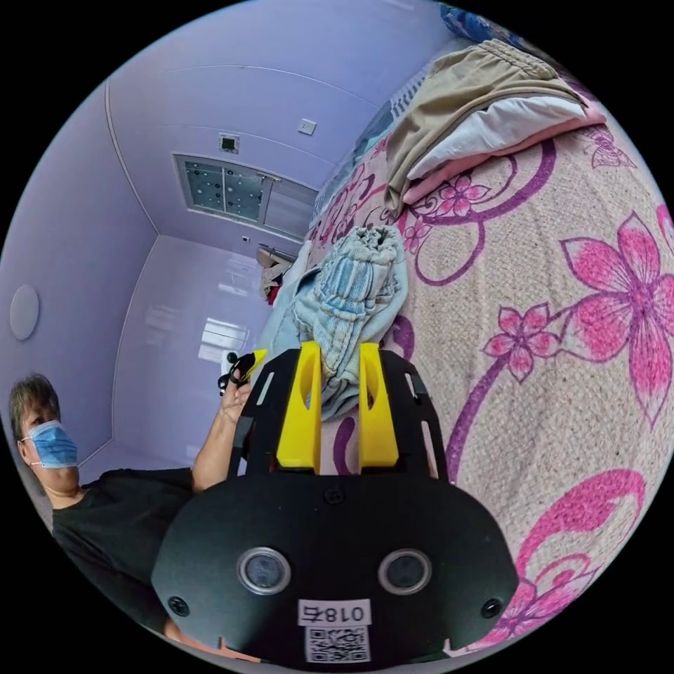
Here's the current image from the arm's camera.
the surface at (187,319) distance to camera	7.2 feet
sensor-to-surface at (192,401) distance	7.2 feet
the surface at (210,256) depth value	7.5 feet
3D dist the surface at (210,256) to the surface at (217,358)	4.7 feet
